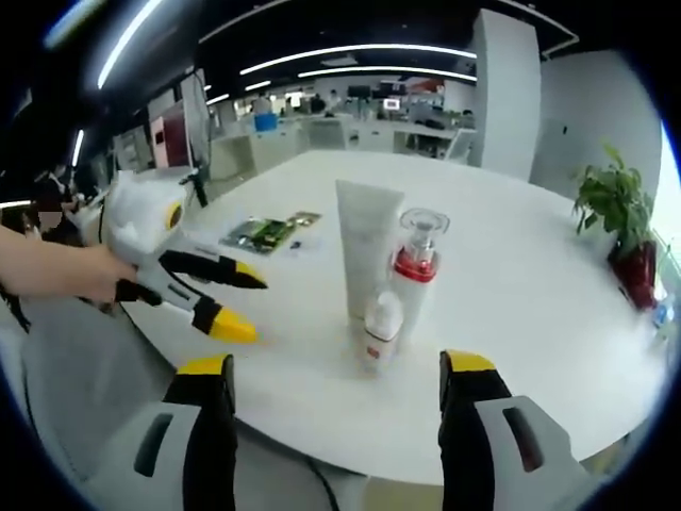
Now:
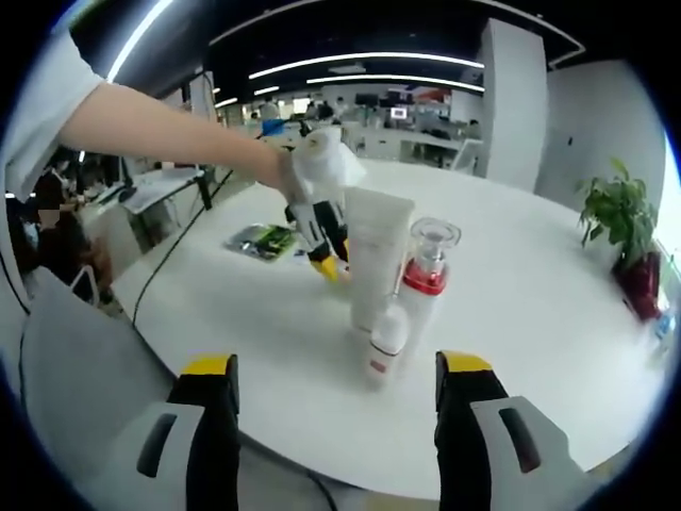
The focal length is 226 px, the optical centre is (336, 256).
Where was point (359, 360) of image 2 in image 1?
[353, 346]
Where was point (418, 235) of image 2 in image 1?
[408, 225]
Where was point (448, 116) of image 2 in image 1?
[441, 106]
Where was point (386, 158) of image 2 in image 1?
[380, 149]
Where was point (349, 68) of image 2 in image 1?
[341, 61]
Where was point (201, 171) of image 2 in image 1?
[196, 169]
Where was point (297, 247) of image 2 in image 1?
[293, 240]
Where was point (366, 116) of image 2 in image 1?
[359, 108]
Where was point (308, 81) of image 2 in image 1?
[299, 75]
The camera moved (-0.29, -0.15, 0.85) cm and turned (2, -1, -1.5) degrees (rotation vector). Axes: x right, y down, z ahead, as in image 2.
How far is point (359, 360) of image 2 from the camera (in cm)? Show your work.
In image 1: (353, 346)
Lens distortion: too large to triangulate
Depth ≈ 25.0 cm
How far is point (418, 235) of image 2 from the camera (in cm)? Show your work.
In image 1: (408, 225)
Lens distortion: small
With the camera's turn undone = (408, 225) rotated by (-2, 1, 1.5) degrees = (413, 235)
Parallax in x = 413 - 418 = -5 px, too small to triangulate
Depth ≈ 16.8 cm
